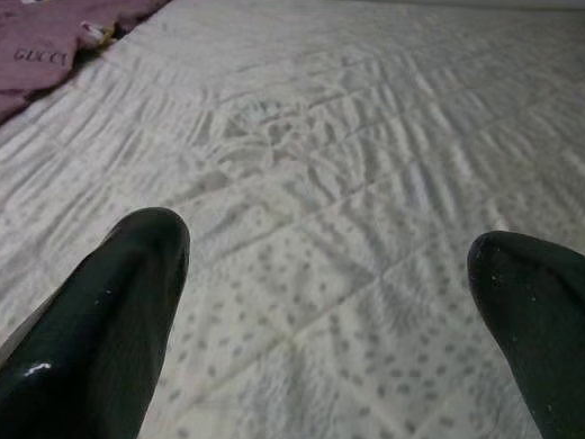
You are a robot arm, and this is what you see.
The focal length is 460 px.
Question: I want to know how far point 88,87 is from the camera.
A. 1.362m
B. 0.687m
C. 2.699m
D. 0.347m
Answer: B.

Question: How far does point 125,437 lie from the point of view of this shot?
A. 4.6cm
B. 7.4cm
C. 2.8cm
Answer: B.

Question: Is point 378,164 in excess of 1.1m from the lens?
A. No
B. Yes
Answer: A.

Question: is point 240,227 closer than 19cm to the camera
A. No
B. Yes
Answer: A.

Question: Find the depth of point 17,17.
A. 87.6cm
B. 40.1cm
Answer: A.

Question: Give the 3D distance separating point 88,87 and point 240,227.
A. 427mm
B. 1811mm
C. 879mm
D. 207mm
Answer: A.

